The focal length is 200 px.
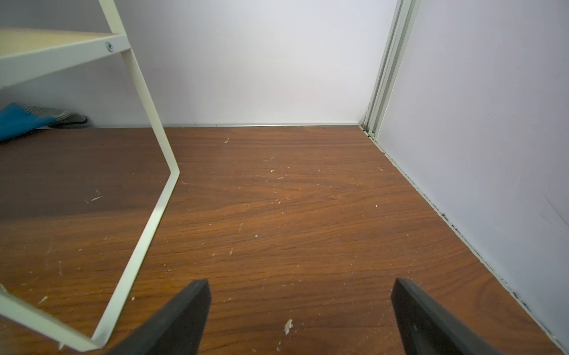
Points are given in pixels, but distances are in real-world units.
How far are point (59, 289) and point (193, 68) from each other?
37.1 cm

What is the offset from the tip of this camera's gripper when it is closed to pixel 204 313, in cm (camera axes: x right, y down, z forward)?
(-4.3, 1.0, 0.0)

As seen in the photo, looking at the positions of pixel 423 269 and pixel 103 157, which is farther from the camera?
pixel 103 157

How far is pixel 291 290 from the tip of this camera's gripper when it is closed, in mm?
112

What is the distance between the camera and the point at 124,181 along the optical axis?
0.989 ft

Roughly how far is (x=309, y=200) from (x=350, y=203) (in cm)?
6.0

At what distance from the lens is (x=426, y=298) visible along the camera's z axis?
2.71 inches

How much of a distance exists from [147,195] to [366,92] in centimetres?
49.6

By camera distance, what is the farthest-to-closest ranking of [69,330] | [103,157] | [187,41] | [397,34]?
[397,34]
[187,41]
[103,157]
[69,330]

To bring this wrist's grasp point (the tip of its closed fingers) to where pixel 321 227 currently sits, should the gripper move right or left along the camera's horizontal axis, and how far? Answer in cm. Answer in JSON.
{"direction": "right", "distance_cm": 3.7}

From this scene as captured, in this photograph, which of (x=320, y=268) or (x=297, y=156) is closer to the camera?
(x=320, y=268)

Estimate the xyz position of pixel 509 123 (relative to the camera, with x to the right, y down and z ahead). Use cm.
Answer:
(27.3, -6.5, 25.1)

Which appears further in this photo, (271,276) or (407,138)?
(407,138)

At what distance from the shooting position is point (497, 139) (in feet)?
0.866

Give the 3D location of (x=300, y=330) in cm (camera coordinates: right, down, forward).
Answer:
(0.6, 12.1, 17.0)

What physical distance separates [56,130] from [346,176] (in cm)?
60.5

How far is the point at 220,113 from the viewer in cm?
45.9

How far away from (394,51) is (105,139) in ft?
2.050

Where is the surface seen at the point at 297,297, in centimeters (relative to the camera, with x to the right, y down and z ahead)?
(0.5, 10.6, 19.0)

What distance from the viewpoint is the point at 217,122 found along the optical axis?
1.541ft

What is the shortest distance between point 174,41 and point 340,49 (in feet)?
1.083

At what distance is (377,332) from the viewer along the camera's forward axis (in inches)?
6.74

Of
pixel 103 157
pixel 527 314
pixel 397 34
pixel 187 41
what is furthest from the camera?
pixel 397 34

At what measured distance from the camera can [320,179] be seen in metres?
0.333

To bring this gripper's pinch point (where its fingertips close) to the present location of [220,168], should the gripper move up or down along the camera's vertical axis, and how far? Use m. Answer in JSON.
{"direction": "up", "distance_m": 0.066}

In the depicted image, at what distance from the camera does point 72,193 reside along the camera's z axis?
278 millimetres

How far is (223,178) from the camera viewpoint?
0.317m
